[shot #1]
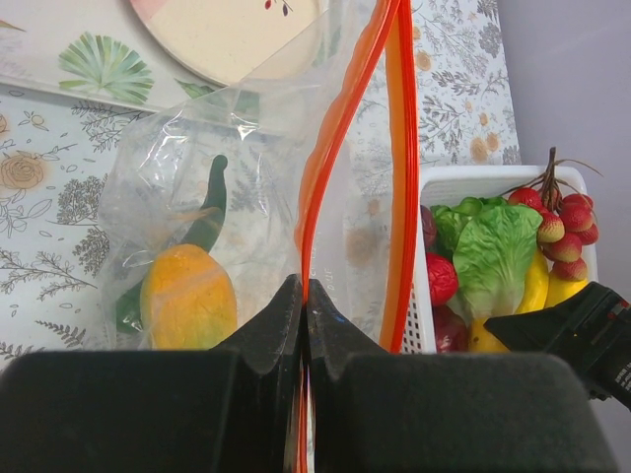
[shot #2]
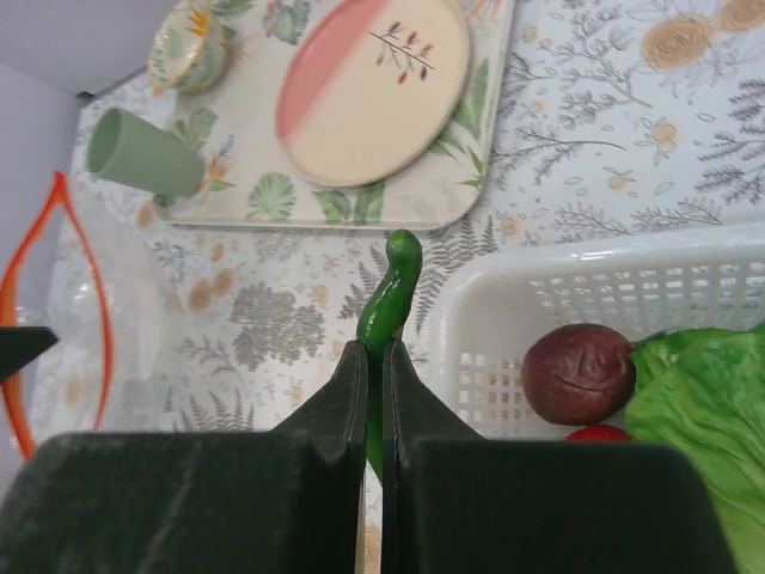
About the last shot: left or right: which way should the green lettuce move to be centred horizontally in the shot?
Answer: Left
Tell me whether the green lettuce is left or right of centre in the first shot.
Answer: Right
